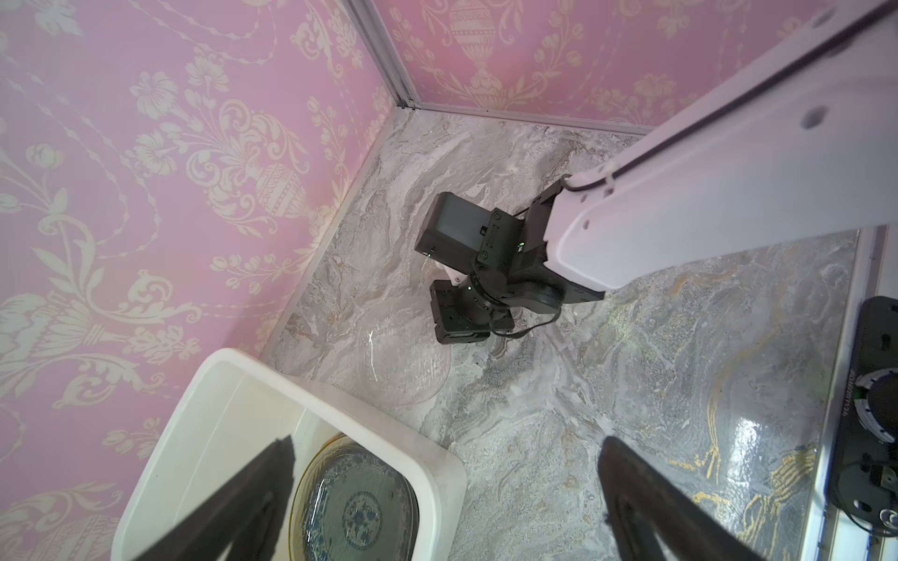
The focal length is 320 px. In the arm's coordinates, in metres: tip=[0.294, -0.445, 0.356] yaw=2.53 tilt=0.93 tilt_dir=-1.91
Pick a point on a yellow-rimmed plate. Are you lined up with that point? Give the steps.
Yellow-rimmed plate: at (322, 458)
Where the gripper would land if lowered vertically: (535, 431)
Gap right in the picture ≈ -0.260 m
Gap up in the picture ≈ -0.027 m
Picture right, in the arm's axes = (cos(yaw), sin(yaw)) = (cos(2.53), sin(2.53)) = (-0.819, 0.574)
Picture up, in the arm's axes = (-sin(yaw), cos(yaw)) = (-0.574, -0.819)
Move = gap right · picture right + gap up · picture up = -0.260 · (-0.819, 0.574) + (-0.027) · (-0.574, -0.819) = (0.228, -0.127) m
Goal = tip + move = (0.294, -0.445) + (0.228, -0.127) = (0.522, -0.572) m
Distance to move = √(0.228² + (-0.127)²) = 0.261 m
Lined up (within 0.02 m)? 0.261 ≥ 0.02, so no
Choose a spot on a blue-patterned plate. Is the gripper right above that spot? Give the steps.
Blue-patterned plate: at (359, 505)
Where the gripper would land if lowered vertically: (535, 431)
Gap right in the picture ≈ -0.211 m
Gap up in the picture ≈ -0.075 m
Picture right, in the arm's axes = (cos(yaw), sin(yaw)) = (cos(2.53), sin(2.53)) = (-0.819, 0.574)
Picture up, in the arm's axes = (-sin(yaw), cos(yaw)) = (-0.574, -0.819)
Move = gap right · picture right + gap up · picture up = -0.211 · (-0.819, 0.574) + (-0.075) · (-0.574, -0.819) = (0.216, -0.060) m
Goal = tip + move = (0.294, -0.445) + (0.216, -0.060) = (0.510, -0.505) m
Distance to move = √(0.216² + (-0.060)²) = 0.224 m
Lined up (within 0.02 m)? 0.224 ≥ 0.02, so no
